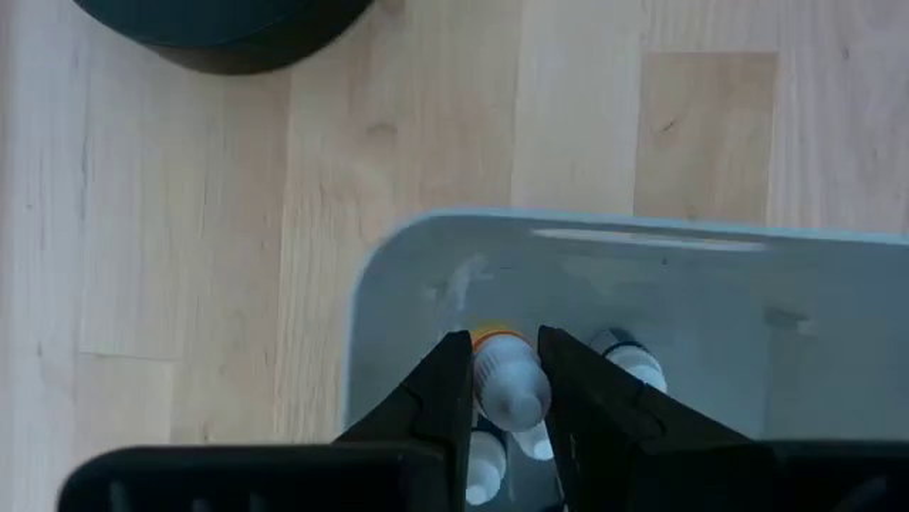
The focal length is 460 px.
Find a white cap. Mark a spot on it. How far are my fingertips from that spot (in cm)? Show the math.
Where the fingertips would meet: at (500, 341), depth ~ 11.0 cm
White cap: at (509, 377), depth ~ 8.8 cm
Ahead = object depth - fingertip depth = 8.8 - 11.0 = -2.2 cm
Right of the fingertips ~ 0.0 cm
Down from the fingertips ~ 0.3 cm
Straight-line distance = sqrt(ahead**2 + right**2 + down**2) = sqrt((-2.2)**2 + 0.0**2 + 0.3**2) = 2.2 cm
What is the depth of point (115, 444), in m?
0.199
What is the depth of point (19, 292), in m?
0.203
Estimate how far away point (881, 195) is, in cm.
15.8
